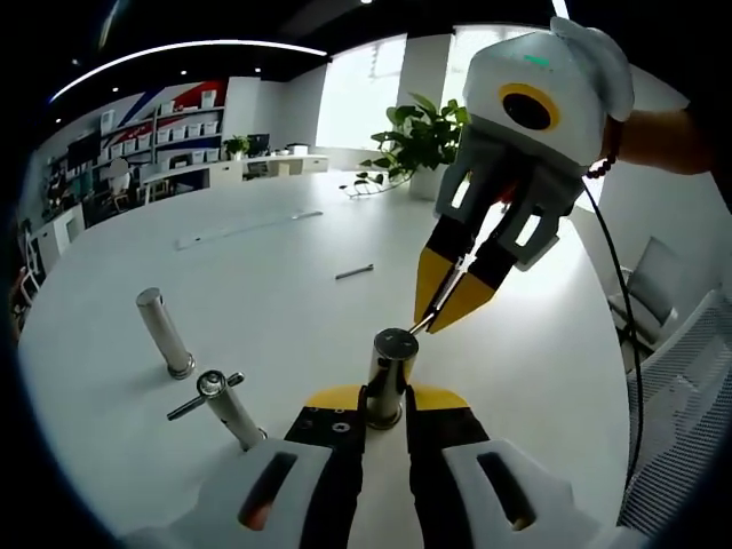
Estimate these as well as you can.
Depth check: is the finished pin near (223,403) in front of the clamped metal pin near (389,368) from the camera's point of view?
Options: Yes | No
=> Yes
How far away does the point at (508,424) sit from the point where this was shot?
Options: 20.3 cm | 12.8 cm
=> 12.8 cm
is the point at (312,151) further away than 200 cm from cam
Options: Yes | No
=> Yes
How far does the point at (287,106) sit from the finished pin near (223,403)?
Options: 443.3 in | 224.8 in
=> 224.8 in
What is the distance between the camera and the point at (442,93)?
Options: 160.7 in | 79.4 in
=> 79.4 in
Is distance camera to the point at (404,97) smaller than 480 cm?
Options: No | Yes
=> Yes
